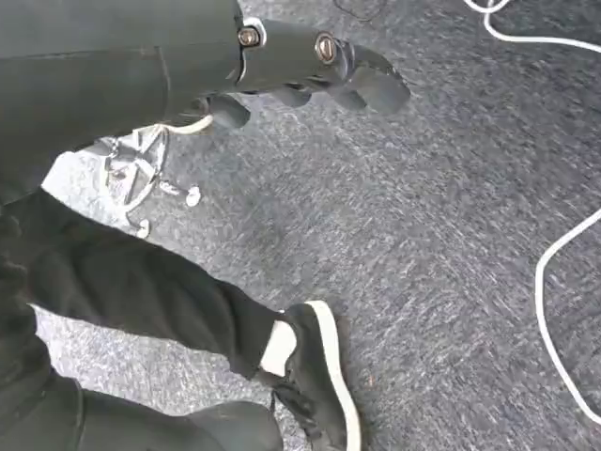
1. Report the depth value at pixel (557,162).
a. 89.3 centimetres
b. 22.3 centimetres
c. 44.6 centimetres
c
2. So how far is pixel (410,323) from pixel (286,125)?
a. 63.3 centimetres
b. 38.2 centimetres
b
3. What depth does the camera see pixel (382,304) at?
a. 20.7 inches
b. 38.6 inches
a
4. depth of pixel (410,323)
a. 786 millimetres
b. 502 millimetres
b
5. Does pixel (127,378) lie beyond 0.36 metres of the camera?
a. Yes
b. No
a
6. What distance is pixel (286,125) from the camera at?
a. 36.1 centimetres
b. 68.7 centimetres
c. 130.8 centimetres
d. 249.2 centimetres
b
